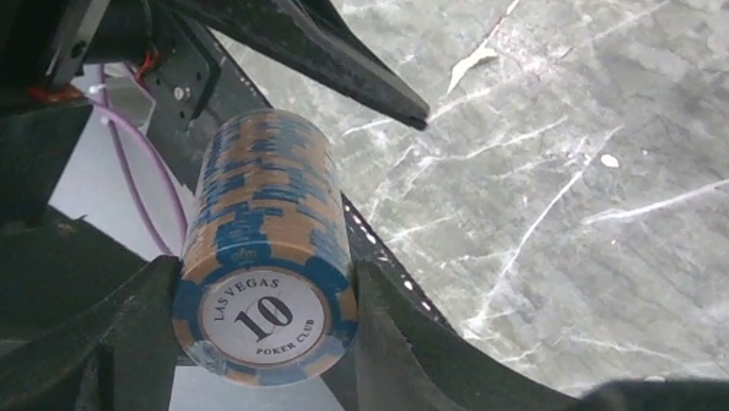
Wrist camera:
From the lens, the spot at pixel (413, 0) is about 0.35m away.
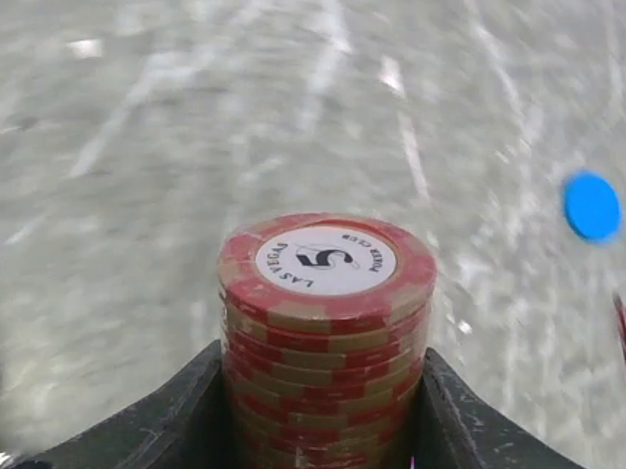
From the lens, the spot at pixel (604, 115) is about 0.46m away.
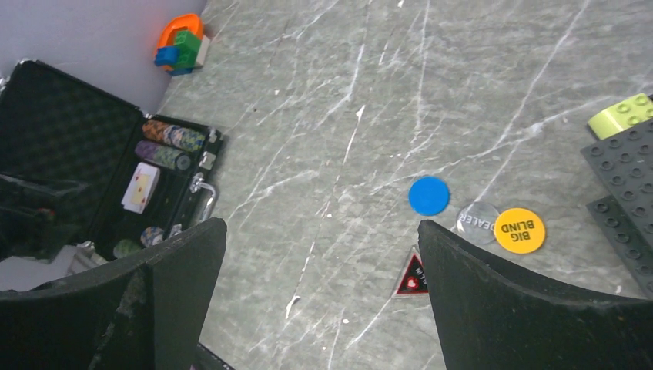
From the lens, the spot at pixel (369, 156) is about 0.48m away.
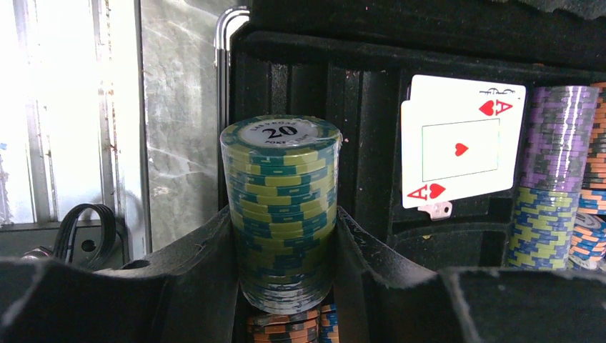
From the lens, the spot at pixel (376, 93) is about 0.18m away.
